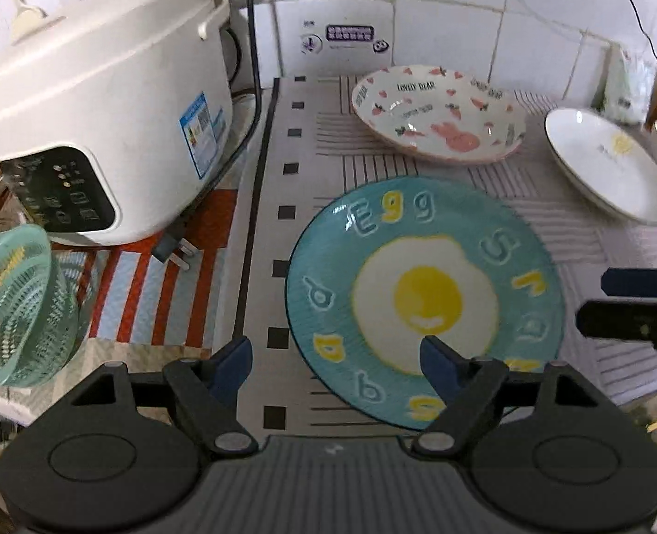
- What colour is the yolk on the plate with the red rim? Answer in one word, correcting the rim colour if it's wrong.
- Blue
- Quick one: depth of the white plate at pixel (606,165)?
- Around 31.6 centimeters
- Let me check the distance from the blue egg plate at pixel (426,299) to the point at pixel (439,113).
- Around 24.7 centimeters
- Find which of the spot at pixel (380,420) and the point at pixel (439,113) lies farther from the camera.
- The point at pixel (439,113)
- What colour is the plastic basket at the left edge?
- Pale green
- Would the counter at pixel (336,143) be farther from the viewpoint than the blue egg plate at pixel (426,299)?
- Yes
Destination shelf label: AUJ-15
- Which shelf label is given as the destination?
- AUJ-15
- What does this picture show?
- A black gripper reaches over a kitchen counter with a blue plate decorated with a fried egg, two paler dishes, a white rice cooker and a green basket.
